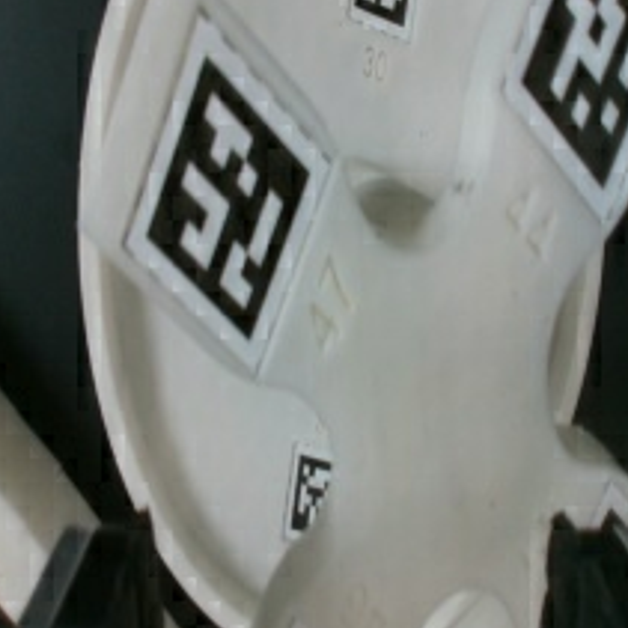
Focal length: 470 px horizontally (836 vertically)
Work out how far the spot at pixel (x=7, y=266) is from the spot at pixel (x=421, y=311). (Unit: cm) 17.5 cm
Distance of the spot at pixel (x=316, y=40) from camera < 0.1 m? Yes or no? no
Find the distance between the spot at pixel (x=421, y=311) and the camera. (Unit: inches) 3.3 in
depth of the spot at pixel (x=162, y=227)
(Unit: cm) 7.7 cm
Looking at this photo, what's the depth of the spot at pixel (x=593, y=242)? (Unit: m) 0.085 m
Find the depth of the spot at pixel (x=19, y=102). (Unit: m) 0.181 m
